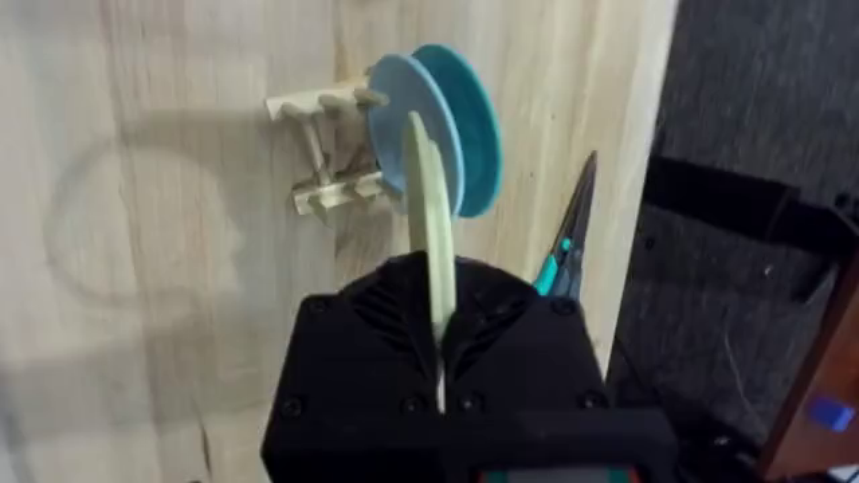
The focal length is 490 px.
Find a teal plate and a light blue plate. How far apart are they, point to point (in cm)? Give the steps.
Teal plate: pixel (458, 81), depth ≈ 28.0 cm
Light blue plate: pixel (400, 78), depth ≈ 29.1 cm
Offset in the image plane ≈ 3.4 cm
Depth offset = 29.1 − 28.0 = 1.1 cm
Distance = √(offset in the image plane² + depth offset²) = √(3.4² + 1.1²) = 3.6 cm
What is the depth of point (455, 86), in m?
0.282
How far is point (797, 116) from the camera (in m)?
2.000
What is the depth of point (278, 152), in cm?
34.7
